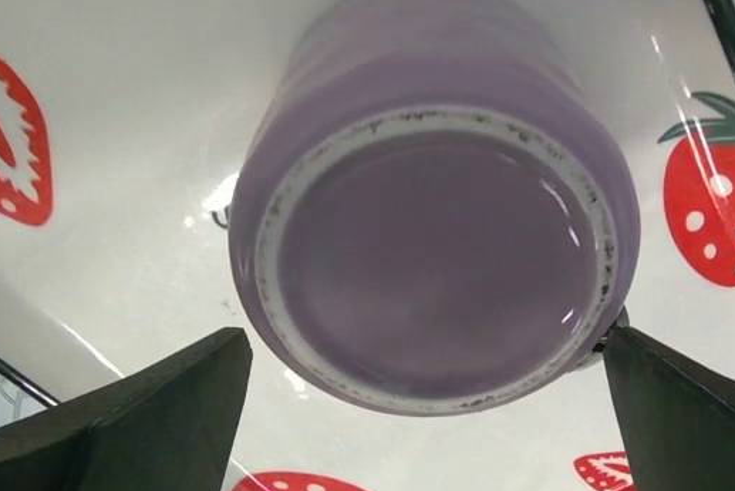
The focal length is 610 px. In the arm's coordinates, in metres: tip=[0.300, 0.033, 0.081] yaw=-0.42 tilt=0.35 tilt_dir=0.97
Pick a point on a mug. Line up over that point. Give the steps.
Mug: pixel (434, 218)
Where the gripper would land: (430, 329)
Error right in the image ≈ -0.001 m
Error up in the image ≈ 0.038 m
Image right, in the arm's axes = (cos(yaw), sin(yaw)) = (cos(-0.42), sin(-0.42)) = (0.913, -0.408)
Image up, in the arm's axes = (-sin(yaw), cos(yaw)) = (0.408, 0.913)
Move = error right × image right + error up × image up = -0.001 × (0.913, -0.408) + 0.038 × (0.408, 0.913) = (0.015, 0.035) m
New position = tip + move = (0.300, 0.033) + (0.015, 0.035) = (0.315, 0.068) m
Distance to move = √(0.015² + 0.035²) = 0.038 m
Lined up before the move (within 0.02 m)? 0.038 ≥ 0.02, so no
